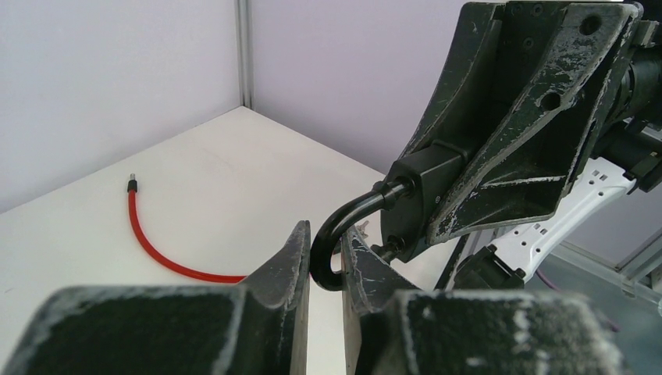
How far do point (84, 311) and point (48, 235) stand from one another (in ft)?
2.356

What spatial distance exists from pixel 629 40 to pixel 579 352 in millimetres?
167

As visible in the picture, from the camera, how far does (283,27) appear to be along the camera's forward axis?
0.830 meters

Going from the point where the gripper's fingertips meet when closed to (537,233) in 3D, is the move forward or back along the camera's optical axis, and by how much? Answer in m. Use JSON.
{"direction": "forward", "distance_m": 0.296}

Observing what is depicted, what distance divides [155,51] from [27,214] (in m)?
0.398

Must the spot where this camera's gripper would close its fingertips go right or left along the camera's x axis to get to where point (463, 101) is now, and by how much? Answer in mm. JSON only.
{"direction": "right", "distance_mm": 72}

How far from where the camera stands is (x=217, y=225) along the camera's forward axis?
63.9 cm

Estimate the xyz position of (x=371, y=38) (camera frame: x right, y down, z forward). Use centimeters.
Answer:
(8.4, -32.4, 72.6)

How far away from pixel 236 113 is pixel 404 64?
19.42 inches

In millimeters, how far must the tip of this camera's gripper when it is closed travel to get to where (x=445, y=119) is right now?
85

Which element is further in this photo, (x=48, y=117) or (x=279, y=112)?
(x=279, y=112)

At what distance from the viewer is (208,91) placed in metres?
0.886

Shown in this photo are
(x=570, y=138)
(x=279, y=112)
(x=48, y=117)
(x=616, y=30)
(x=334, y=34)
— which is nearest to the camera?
(x=616, y=30)

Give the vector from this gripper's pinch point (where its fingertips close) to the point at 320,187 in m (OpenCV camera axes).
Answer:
(-0.026, -0.020, 0.607)

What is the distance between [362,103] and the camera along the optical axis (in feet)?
2.686

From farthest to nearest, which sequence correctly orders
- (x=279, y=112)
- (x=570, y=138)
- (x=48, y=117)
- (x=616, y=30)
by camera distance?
(x=279, y=112)
(x=48, y=117)
(x=570, y=138)
(x=616, y=30)

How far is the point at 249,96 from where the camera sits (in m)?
1.002

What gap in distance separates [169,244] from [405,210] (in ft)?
1.808

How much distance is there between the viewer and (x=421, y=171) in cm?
14.2

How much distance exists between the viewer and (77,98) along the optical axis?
0.628 metres

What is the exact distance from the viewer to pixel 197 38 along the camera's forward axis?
2.594 ft

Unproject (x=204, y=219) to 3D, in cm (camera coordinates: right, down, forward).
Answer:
(-24.8, 6.1, 64.4)

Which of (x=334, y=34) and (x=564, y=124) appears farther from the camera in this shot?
(x=334, y=34)

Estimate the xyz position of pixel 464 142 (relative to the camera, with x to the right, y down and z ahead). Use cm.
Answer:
(6.5, -2.3, 16.5)

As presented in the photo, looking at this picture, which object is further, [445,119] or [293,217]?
[293,217]

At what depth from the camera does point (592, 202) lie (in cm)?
43.0

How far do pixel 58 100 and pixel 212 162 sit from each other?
0.298 m
